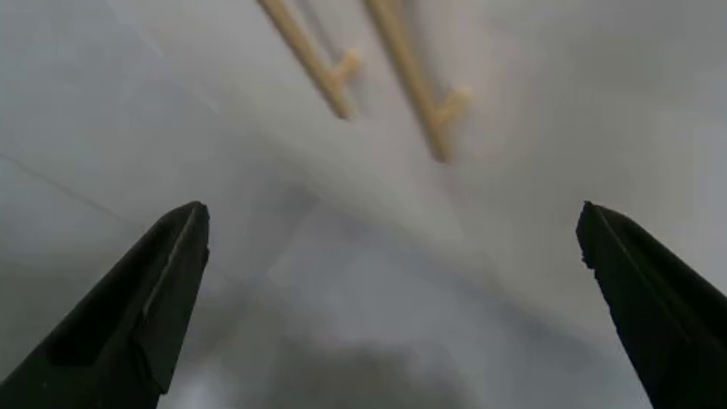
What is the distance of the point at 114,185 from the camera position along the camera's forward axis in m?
0.664

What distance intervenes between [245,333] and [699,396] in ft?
3.110

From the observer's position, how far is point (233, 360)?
0.942 metres

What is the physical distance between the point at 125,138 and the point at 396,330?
1.685ft

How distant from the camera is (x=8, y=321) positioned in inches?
25.00

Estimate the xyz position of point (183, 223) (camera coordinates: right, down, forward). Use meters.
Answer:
(-0.041, 0.005, 0.112)

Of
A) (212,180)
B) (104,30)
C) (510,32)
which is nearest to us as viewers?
(510,32)

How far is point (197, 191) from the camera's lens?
766 millimetres

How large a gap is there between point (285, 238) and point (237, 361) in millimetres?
258

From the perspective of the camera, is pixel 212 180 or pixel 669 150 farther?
pixel 212 180

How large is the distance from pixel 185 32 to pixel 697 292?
1.573 feet

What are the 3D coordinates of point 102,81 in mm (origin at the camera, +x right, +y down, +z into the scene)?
(-318, -150, 601)

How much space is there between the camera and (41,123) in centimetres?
57.0

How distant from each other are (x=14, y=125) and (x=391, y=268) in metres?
0.590

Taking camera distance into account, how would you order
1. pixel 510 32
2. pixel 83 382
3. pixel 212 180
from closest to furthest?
pixel 83 382 < pixel 510 32 < pixel 212 180

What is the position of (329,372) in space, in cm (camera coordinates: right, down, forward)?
(-6.0, 29.8, 84.8)

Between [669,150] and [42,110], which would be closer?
[669,150]

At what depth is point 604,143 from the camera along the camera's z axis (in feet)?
0.819

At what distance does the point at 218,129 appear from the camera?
29.38 inches

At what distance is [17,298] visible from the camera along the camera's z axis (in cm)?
63.0

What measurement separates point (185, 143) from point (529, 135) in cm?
56.2

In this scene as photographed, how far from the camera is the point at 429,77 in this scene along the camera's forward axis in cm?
29.1
